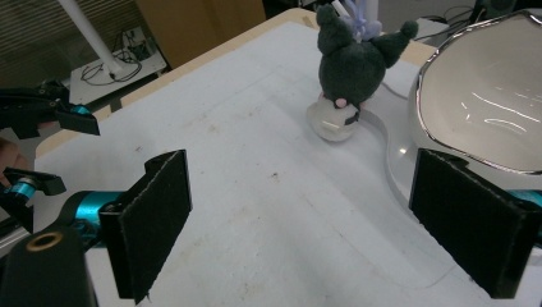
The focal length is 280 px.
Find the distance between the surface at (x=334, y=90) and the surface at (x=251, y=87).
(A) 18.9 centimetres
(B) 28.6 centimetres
A
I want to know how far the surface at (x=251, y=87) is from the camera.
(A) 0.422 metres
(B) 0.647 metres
A
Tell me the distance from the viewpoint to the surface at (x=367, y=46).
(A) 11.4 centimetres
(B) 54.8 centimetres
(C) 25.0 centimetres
C
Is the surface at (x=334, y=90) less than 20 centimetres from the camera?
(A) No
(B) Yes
A
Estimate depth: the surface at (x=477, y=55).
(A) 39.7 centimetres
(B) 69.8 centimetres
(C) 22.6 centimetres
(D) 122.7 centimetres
C
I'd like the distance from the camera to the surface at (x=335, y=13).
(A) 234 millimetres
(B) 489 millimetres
A
